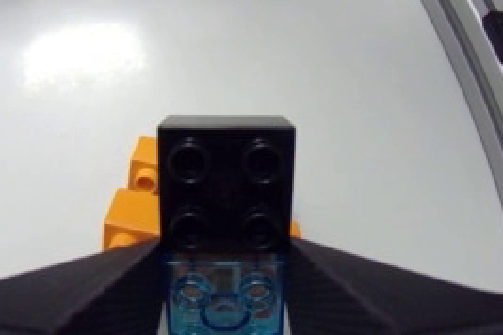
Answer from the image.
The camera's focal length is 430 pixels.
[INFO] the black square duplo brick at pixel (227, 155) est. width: 32 mm
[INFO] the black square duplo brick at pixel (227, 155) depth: 104 mm
